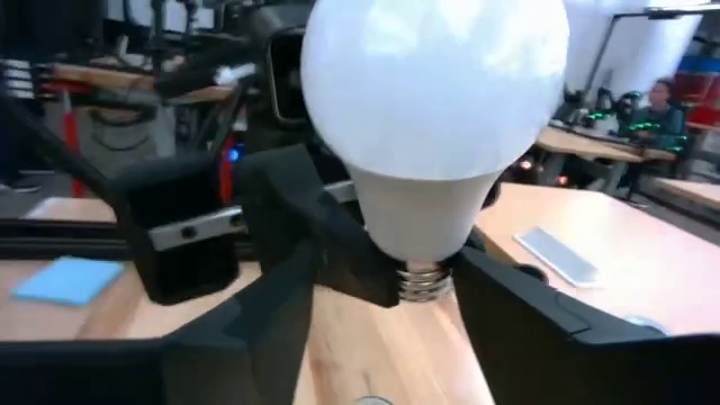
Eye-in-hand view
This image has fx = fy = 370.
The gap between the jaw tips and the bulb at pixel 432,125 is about 2 inches.
